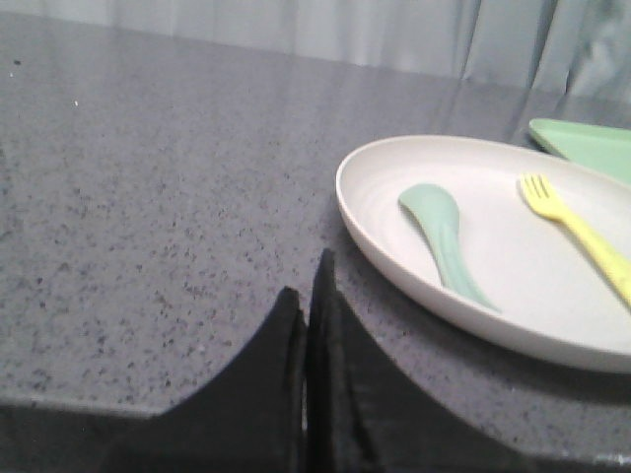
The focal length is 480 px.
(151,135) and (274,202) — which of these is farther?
(151,135)

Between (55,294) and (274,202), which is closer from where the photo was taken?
(55,294)

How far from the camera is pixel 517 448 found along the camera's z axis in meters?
0.175

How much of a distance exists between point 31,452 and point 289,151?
275 mm

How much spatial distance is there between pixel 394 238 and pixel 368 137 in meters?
0.189

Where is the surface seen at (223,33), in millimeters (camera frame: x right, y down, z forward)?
(-139, -270, 726)

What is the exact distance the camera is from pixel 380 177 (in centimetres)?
34.2

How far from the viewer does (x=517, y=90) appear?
73.1 cm

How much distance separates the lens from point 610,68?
29.18 inches

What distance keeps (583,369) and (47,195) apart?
0.287m

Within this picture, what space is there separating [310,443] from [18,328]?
15.3cm

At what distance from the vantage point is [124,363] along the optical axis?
18.6cm

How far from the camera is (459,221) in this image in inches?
12.63

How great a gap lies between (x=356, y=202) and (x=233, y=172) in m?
0.098

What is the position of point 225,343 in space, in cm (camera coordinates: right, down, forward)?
(-3.8, 5.3, 20.1)

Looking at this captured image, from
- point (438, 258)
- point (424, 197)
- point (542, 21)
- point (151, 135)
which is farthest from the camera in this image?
point (542, 21)

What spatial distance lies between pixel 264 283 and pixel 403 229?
10.5 centimetres

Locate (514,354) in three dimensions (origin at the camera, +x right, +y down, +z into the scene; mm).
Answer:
(89, 63, 218)

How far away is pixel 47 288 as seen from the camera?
0.706 feet

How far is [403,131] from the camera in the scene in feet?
1.604

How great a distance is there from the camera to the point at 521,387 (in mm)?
201

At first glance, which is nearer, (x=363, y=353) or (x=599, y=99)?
(x=363, y=353)

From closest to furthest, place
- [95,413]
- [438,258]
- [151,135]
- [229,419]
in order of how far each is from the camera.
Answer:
[229,419], [95,413], [438,258], [151,135]
